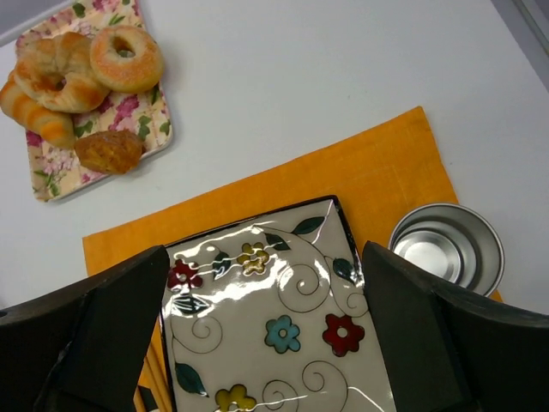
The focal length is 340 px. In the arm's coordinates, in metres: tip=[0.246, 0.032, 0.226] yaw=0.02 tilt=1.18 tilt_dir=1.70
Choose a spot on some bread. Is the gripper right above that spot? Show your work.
Bread: pixel (50, 62)
Spot straight below the gripper: (324, 282)
Offset right in the picture ~ -0.320 m
Offset up in the picture ~ 0.274 m
Picture right, in the arm's axes = (cos(yaw), sin(yaw)) = (cos(0.02), sin(0.02)) = (1.000, 0.020)
Picture up, in the arm's axes = (-sin(yaw), cos(yaw)) = (-0.020, 1.000)
Move = offset right * picture right + offset up * picture up = -0.320 * (1.000, 0.020) + 0.274 * (-0.020, 1.000) = (-0.325, 0.268) m
Target = tip + move = (0.246, 0.032) + (-0.325, 0.268) = (-0.079, 0.300) m
Distance to move = sqrt((-0.325)**2 + 0.268**2) = 0.421 m
Lined up (within 0.02 m)? 0.421 >= 0.02, so no
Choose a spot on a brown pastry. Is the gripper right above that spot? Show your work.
Brown pastry: pixel (105, 152)
Spot straight below the gripper: (324, 282)
Offset right in the picture ~ -0.239 m
Offset up in the picture ~ 0.151 m
Picture right, in the arm's axes = (cos(yaw), sin(yaw)) = (cos(0.02), sin(0.02)) = (1.000, 0.020)
Picture up, in the arm's axes = (-sin(yaw), cos(yaw)) = (-0.020, 1.000)
Move = offset right * picture right + offset up * picture up = -0.239 * (1.000, 0.020) + 0.151 * (-0.020, 1.000) = (-0.242, 0.146) m
Target = tip + move = (0.246, 0.032) + (-0.242, 0.146) = (0.004, 0.178) m
Distance to move = sqrt((-0.242)**2 + 0.146**2) = 0.283 m
Lined up (within 0.02 m)? 0.283 >= 0.02, so no
